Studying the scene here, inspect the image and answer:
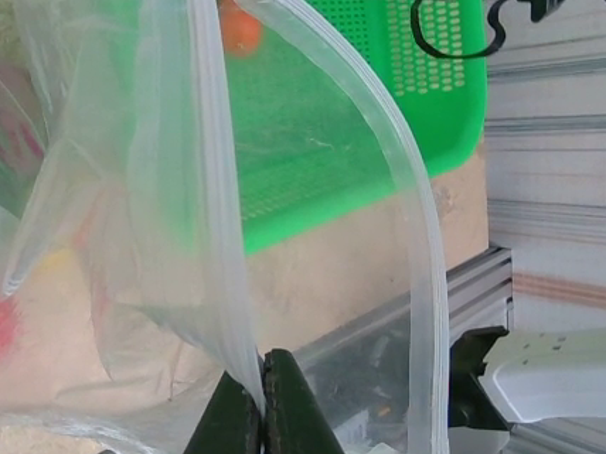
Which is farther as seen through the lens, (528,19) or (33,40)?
(528,19)

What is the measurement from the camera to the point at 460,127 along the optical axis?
0.53 m

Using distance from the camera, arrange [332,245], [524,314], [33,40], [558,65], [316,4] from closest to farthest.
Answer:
[33,40], [316,4], [332,245], [558,65], [524,314]

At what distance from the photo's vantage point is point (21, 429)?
348 millimetres

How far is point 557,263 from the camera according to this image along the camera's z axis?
788 mm

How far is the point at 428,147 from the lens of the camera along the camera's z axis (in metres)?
0.51

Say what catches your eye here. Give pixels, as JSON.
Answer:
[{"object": "zipper", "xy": [204, 62]}]

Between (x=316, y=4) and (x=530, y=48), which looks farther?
(x=530, y=48)

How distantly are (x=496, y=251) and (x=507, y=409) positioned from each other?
13.89 inches

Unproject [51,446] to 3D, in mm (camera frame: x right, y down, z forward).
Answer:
(-168, 147, 364)

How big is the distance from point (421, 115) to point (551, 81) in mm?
284

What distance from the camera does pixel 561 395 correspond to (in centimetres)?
47.2

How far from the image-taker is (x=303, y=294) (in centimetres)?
52.5

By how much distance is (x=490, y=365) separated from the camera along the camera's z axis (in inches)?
19.90

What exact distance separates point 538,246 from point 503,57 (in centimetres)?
26.6

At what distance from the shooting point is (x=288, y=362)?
0.09 metres

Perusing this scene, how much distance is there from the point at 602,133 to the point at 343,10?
393 millimetres

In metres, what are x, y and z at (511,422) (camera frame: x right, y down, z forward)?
(0.177, 0.166, 0.500)
